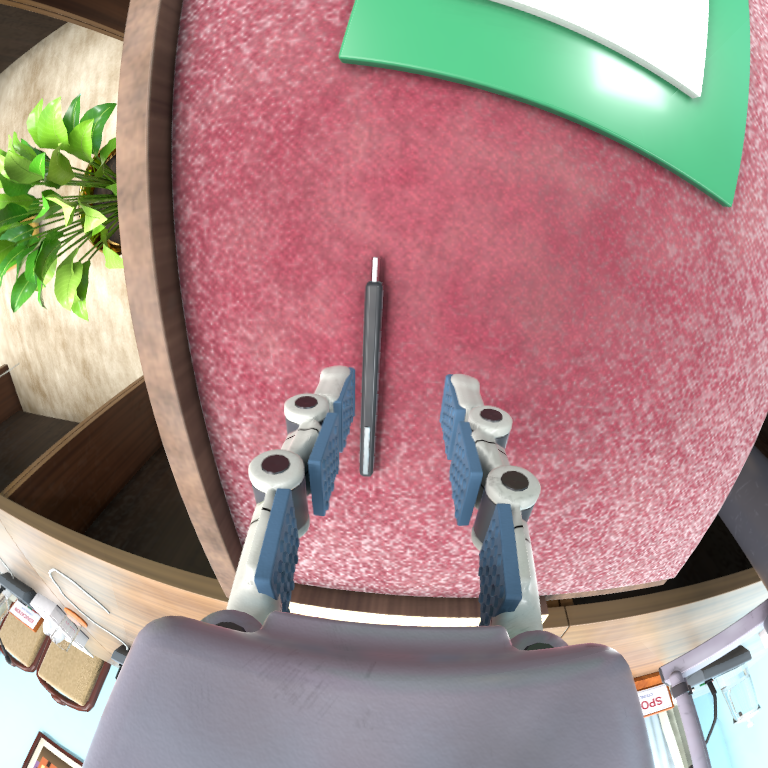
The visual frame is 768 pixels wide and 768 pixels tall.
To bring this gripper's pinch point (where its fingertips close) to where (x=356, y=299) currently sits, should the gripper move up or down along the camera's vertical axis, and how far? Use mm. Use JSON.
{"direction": "up", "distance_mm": 57}

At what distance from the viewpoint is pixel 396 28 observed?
123mm

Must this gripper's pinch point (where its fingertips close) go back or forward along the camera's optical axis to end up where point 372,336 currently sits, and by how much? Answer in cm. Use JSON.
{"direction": "forward", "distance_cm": 5.4}

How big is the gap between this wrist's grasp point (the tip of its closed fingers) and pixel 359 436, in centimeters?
9.6

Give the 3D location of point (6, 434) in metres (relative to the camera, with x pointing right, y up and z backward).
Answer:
(-1.801, -0.241, -1.152)

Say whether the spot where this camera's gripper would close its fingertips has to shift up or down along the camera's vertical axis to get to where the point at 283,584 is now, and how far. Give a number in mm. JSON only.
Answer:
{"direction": "down", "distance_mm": 33}

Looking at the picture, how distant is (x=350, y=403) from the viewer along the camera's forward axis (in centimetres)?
14.3

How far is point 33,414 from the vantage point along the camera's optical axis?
133.2 cm

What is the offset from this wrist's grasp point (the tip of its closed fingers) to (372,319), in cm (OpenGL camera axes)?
(-1.1, 4.5, -5.0)

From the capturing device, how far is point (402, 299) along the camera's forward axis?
19.2cm

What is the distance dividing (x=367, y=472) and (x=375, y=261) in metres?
0.126

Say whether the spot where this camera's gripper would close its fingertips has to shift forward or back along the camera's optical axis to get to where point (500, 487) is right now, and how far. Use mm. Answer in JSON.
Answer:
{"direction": "back", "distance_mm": 49}

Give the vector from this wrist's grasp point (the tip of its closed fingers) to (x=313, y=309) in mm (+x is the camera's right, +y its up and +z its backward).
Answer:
(-43, 53, -60)

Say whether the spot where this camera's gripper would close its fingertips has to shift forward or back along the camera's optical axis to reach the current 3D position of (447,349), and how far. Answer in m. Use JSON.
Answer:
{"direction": "forward", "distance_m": 0.062}

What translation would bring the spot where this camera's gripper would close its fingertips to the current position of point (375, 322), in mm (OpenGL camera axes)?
(-9, 44, -51)

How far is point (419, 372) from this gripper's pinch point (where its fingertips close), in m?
0.074

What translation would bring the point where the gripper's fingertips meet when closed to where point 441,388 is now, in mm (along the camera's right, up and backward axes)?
(27, 10, -73)

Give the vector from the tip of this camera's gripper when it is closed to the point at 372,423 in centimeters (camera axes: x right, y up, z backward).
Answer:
(-1.2, -1.0, -7.7)
